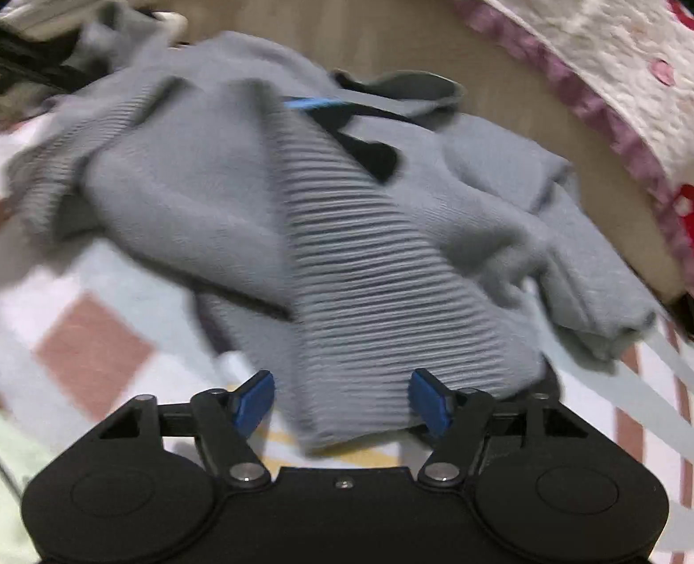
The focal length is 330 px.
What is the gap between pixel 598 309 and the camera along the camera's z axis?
0.21 metres

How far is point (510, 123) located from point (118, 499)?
20.12 inches

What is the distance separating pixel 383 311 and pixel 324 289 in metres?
0.03

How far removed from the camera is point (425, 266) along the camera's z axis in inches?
5.89

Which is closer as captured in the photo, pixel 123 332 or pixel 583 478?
pixel 583 478

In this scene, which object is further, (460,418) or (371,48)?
(371,48)

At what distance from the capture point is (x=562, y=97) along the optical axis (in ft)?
1.03

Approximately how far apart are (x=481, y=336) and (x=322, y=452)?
3.83 inches

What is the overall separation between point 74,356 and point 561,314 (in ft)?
1.19

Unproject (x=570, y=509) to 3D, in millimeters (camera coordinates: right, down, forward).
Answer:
(40, 39, 38)

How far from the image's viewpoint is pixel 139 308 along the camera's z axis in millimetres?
174

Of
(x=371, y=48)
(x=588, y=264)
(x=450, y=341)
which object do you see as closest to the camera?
(x=450, y=341)

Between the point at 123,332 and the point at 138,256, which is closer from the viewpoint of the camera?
the point at 123,332

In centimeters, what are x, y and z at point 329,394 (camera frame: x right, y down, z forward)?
(-0.8, 4.8, 13.5)

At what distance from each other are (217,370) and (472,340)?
13.2 centimetres

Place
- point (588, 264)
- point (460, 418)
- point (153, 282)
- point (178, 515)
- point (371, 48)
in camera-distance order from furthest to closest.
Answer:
point (371, 48) → point (588, 264) → point (153, 282) → point (460, 418) → point (178, 515)

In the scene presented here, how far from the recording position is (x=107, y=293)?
173 mm

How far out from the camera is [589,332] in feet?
0.71

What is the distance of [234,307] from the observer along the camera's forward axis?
0.601 ft

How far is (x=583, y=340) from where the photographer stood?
0.23m

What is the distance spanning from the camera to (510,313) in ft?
0.75

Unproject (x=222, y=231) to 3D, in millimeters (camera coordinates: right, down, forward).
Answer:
(-66, -27, 166)

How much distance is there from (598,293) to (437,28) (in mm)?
381
